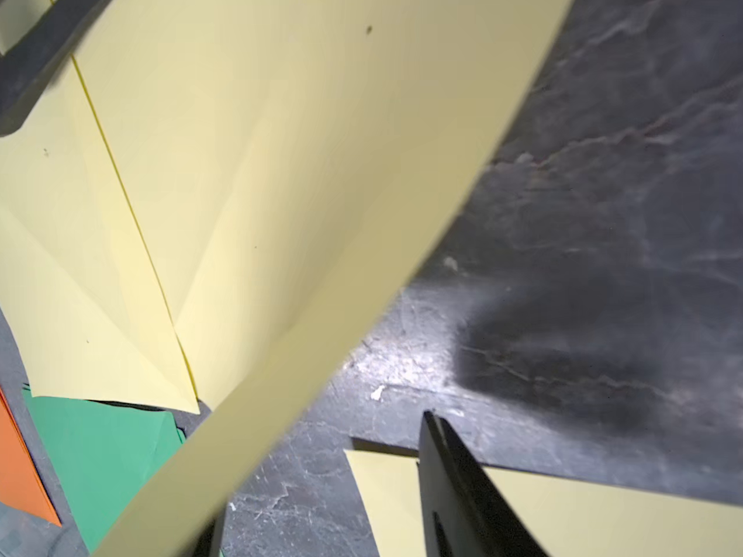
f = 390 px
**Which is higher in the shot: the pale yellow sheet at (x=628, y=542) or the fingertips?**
In the shot, the fingertips appear higher than the pale yellow sheet at (x=628, y=542).

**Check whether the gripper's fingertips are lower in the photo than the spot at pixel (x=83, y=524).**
No.

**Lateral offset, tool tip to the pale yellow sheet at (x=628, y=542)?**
Close to 2.9 in right.

